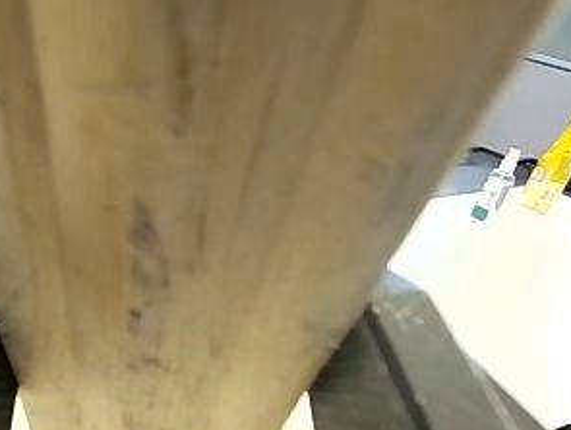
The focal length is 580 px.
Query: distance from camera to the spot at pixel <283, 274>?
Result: 2 inches
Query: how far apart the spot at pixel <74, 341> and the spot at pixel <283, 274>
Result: 1 inch
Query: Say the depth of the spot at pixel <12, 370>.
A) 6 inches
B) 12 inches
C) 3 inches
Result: C
